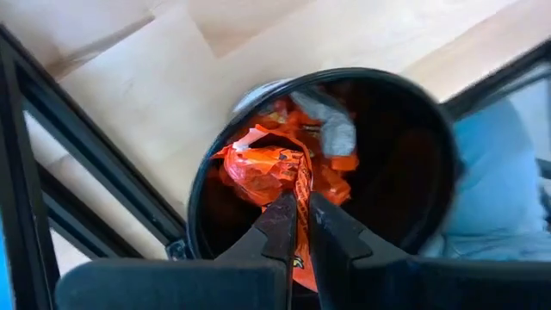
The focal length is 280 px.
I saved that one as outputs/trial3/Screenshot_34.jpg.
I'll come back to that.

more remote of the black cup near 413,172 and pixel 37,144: Pixel 37,144
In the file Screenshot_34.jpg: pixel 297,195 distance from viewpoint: 10.3 cm
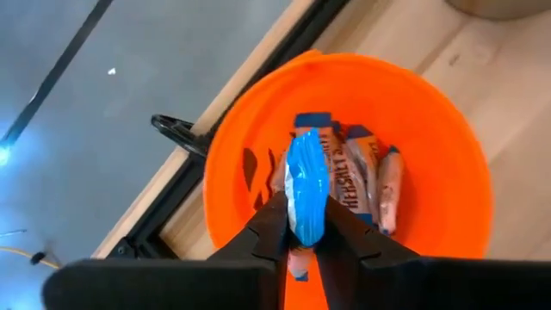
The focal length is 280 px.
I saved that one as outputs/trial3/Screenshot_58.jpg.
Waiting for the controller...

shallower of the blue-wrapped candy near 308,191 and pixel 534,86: The blue-wrapped candy near 308,191
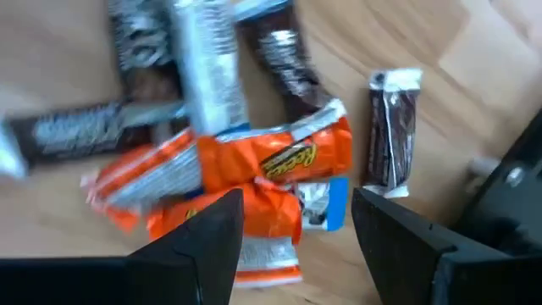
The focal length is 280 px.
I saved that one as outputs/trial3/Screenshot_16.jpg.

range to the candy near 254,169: 13.7 cm
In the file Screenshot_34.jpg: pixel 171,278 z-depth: 3.5 cm
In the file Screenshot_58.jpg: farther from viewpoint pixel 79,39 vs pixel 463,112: Pixel 79,39
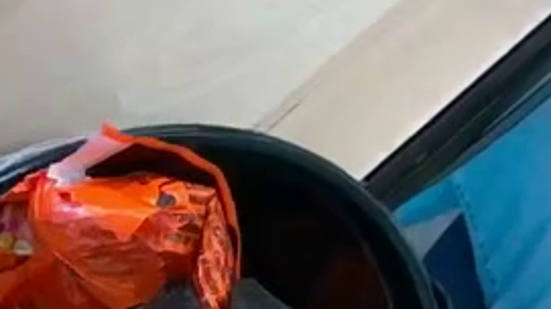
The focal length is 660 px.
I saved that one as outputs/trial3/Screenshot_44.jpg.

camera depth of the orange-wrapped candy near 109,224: 10.6 cm
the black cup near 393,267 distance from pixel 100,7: 13.7 cm
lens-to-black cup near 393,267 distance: 15.8 cm
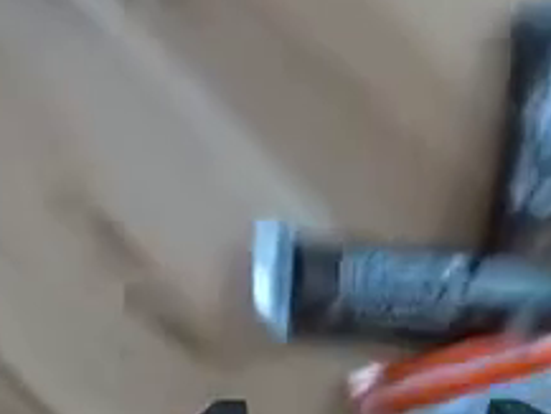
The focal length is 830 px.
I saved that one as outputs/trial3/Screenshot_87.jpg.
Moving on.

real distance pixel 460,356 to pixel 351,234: 4.6 cm
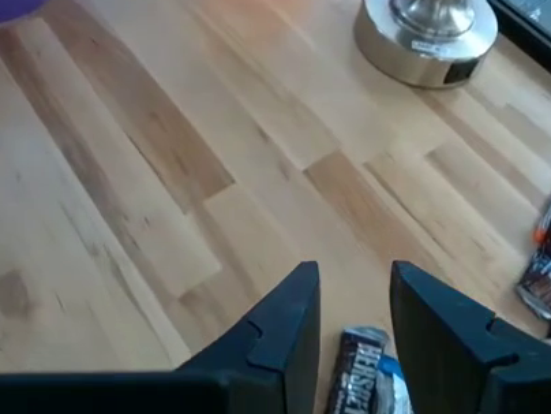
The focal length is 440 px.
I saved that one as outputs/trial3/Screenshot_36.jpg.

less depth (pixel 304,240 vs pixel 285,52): Pixel 304,240
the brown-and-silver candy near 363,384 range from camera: 25.2 cm
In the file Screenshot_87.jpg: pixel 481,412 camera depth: 20.7 cm
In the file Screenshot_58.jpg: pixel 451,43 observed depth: 23.6 cm
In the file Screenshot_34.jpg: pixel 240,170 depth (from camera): 11.4 cm
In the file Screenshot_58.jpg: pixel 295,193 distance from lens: 7.9 cm
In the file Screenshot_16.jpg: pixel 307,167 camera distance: 15.2 cm
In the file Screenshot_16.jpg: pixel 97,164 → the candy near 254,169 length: 8.3 cm
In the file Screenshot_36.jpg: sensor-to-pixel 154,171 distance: 32.7 cm
